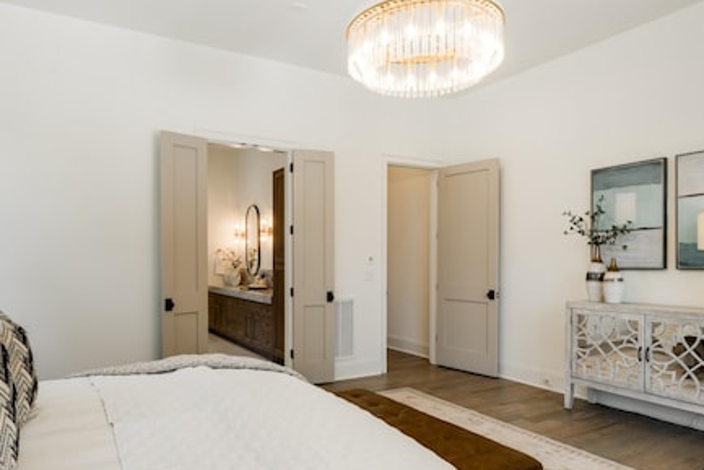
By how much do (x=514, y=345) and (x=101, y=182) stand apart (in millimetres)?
4171

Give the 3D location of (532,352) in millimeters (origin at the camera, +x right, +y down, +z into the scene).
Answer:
(1760, 1167, 4756)

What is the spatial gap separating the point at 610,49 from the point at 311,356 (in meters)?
3.78

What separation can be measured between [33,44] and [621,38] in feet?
15.5

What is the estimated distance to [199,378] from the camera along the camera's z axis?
1.90 m

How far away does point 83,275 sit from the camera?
3.52 meters

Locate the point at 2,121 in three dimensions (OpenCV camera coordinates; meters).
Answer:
(-2.57, -0.83, 3.31)

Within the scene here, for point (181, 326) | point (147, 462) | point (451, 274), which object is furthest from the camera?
point (451, 274)

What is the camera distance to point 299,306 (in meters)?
4.47

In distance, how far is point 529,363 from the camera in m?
4.77

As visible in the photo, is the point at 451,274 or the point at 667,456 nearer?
the point at 667,456

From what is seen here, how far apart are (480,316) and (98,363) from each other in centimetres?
372

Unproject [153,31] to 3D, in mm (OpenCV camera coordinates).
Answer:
(-1663, -1684, 3905)

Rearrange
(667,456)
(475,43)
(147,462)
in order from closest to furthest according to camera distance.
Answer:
(147,462) → (475,43) → (667,456)

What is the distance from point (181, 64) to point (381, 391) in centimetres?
344

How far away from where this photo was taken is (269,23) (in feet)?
12.6

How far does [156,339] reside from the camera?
3.80 meters

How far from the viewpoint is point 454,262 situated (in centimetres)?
540

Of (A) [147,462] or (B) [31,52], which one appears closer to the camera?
(A) [147,462]

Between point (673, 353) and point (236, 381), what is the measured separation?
3140mm

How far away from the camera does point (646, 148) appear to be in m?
4.09

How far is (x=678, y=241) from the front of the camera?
3.82 metres

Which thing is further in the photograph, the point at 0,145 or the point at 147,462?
the point at 0,145
